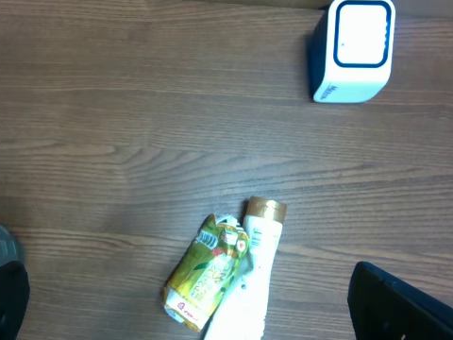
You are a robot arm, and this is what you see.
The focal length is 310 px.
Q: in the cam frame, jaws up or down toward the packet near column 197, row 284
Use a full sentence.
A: Head down to aim at the packet near column 197, row 284.
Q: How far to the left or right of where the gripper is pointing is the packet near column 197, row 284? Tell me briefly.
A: Estimate: 0.016 metres right.
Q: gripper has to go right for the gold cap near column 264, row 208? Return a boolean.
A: true
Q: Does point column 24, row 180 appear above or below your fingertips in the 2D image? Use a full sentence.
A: In the 2D image, point column 24, row 180 is above the fingertips.
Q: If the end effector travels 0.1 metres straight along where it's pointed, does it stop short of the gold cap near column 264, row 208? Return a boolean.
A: true
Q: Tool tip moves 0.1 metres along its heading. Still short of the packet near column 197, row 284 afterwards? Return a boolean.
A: true
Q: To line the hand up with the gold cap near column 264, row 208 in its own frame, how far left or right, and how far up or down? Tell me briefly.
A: The gripper should go 0.099 metres right and 0.135 metres down.
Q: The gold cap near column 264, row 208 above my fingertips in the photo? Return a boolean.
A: True.
